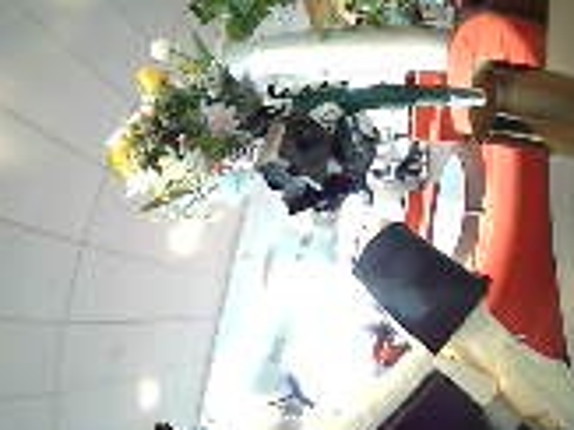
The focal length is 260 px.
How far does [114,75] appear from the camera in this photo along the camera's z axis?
1.843 m

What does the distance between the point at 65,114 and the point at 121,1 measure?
126.2cm

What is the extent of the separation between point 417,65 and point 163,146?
10.825 feet

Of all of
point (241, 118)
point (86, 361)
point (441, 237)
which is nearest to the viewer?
point (241, 118)

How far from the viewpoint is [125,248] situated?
6.933 feet

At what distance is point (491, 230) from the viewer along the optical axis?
958 millimetres

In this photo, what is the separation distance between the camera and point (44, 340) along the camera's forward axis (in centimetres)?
129.4

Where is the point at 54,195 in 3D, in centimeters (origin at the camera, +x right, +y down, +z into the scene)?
(-160.8, -13.9, 144.5)

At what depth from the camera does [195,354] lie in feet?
10.513

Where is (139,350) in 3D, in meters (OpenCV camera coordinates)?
(-1.447, 1.364, 2.234)

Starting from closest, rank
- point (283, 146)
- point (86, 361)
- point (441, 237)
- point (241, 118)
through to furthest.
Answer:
1. point (283, 146)
2. point (241, 118)
3. point (86, 361)
4. point (441, 237)

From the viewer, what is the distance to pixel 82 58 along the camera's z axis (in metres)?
1.514

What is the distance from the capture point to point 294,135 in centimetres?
25.8

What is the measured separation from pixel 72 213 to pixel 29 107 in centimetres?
82.0

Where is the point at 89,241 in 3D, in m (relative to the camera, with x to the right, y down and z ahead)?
(-1.535, 0.209, 1.754)

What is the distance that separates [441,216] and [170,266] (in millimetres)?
2778

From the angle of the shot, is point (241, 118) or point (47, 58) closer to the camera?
point (241, 118)

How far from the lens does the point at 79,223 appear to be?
1.656 metres

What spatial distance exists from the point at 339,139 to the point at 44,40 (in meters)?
2.224

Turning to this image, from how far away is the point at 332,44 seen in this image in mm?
2735

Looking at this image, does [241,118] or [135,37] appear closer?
[241,118]

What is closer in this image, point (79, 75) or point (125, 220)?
point (79, 75)

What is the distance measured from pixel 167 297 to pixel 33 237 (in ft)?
5.321
